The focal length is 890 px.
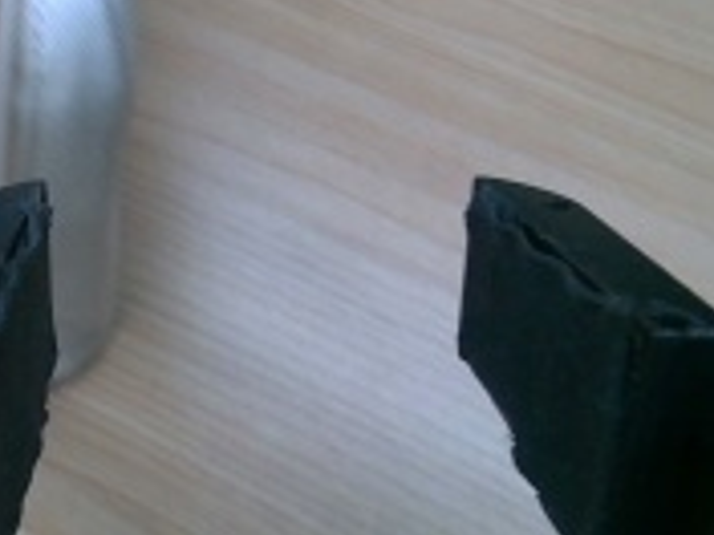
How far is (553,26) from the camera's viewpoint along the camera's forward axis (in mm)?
240

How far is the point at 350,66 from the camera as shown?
228 mm

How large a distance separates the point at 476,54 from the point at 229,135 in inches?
2.69

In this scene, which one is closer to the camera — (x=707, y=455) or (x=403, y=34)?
(x=707, y=455)

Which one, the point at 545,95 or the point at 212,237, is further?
the point at 545,95

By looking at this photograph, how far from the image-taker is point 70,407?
0.180 metres

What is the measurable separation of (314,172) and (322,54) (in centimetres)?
3.7

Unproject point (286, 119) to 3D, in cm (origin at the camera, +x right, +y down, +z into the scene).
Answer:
(-1.8, -3.7, 21.9)

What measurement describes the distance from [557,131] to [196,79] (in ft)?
0.295

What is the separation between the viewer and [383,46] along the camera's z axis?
23.2 centimetres

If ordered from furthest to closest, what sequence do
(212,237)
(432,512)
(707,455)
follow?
(212,237) > (432,512) > (707,455)

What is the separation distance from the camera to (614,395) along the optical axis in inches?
3.11

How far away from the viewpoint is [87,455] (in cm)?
17.6

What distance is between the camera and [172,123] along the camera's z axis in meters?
0.215

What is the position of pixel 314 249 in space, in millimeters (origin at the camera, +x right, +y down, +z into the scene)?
(-10, -4, 203)

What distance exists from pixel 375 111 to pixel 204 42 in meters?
0.049

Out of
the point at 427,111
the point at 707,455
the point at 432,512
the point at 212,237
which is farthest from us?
the point at 427,111

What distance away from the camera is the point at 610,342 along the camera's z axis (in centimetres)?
7.9

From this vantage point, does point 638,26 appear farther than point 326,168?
Yes

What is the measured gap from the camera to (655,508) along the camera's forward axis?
8.2 centimetres

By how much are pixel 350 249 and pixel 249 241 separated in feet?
0.075

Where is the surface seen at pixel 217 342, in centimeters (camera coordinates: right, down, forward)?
(-3.0, 1.6, 19.0)
